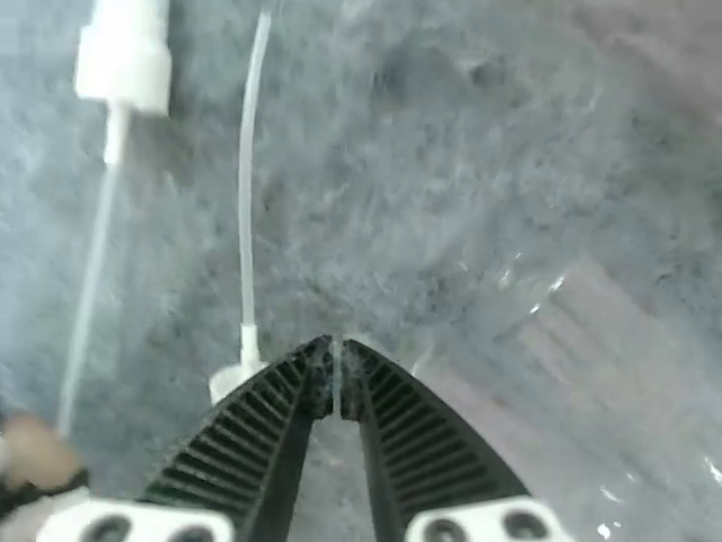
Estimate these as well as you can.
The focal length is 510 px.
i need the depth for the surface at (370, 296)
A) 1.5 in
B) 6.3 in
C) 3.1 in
B
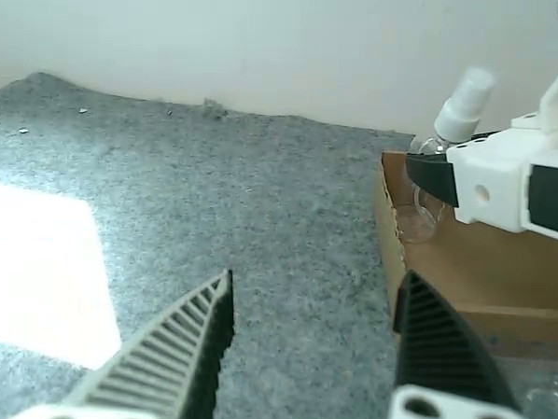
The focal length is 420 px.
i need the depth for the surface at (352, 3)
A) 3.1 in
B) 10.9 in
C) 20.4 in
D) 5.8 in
C
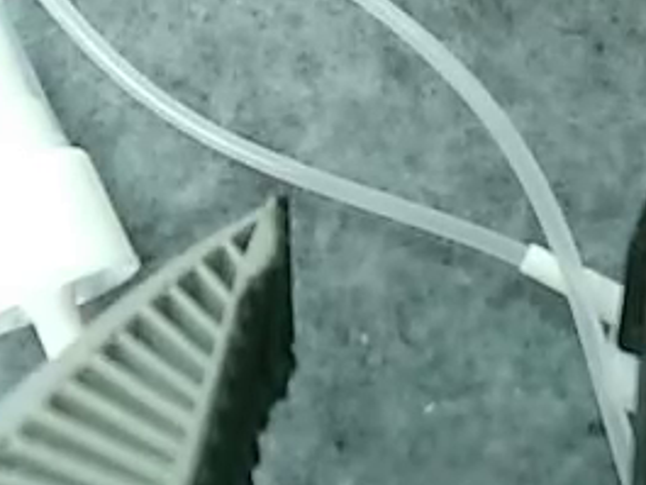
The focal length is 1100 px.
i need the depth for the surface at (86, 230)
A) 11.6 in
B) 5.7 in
B
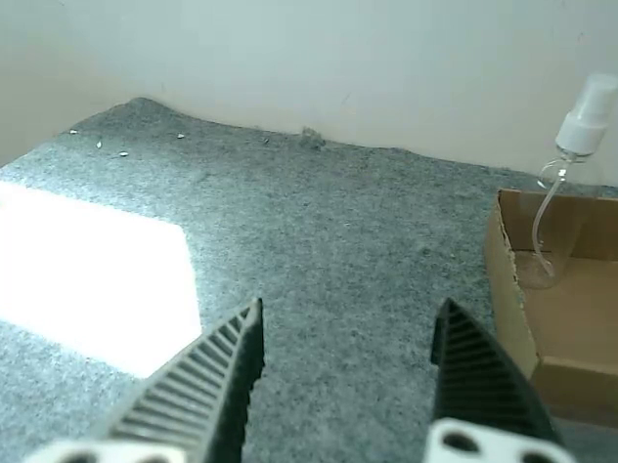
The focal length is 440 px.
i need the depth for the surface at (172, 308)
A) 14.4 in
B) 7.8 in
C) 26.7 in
A
